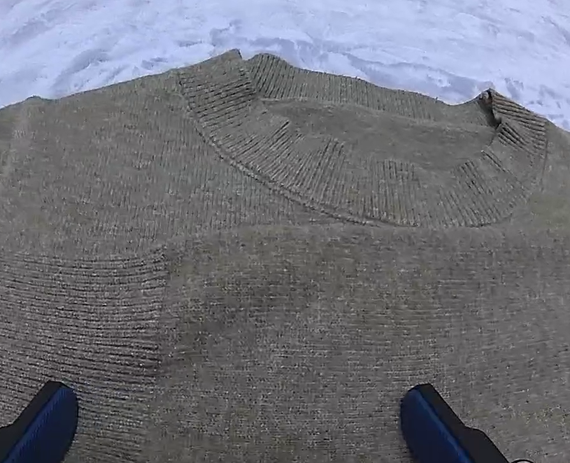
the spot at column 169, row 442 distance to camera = 8.4 cm
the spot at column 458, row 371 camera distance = 10.0 cm
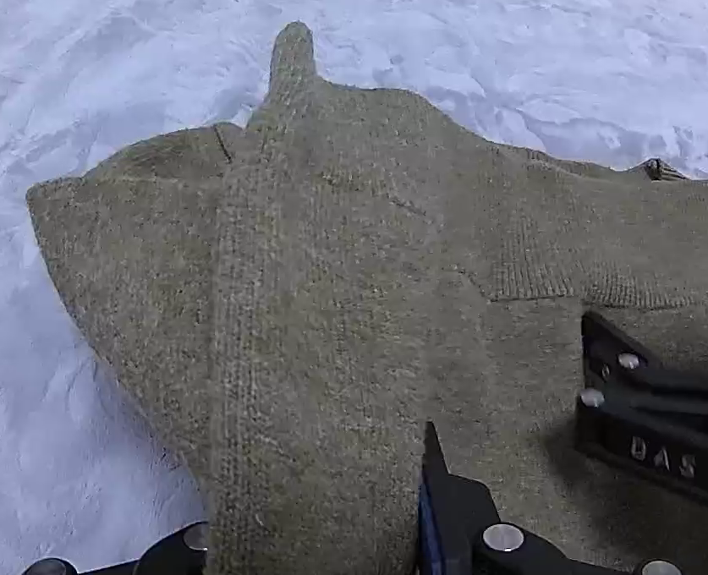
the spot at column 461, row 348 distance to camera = 16.6 cm
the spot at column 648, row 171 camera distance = 23.8 cm
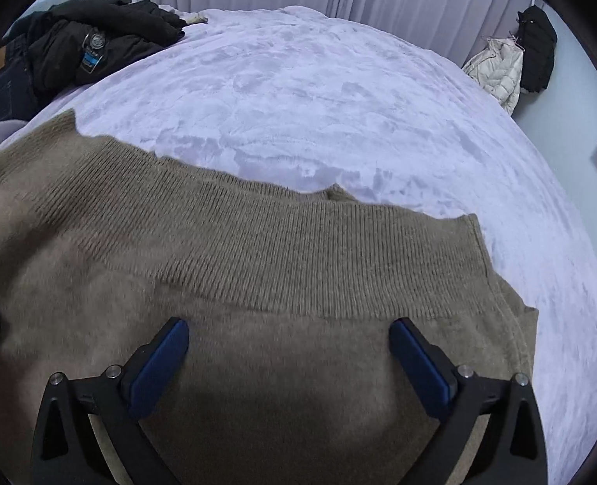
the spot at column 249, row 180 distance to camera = 15.2 cm
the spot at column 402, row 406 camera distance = 8.5 cm
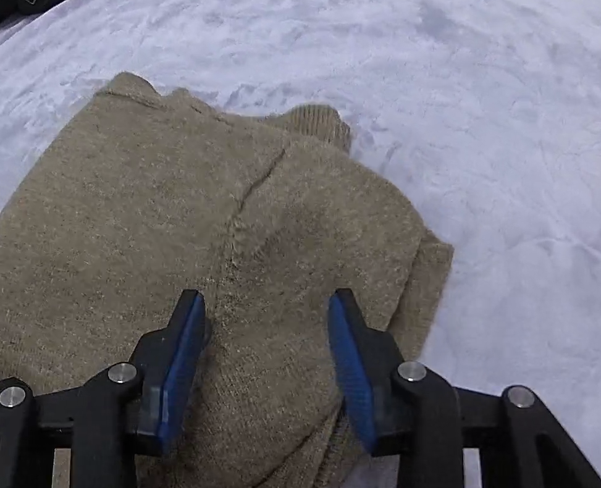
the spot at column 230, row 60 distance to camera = 26.9 cm
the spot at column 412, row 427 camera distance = 6.7 cm
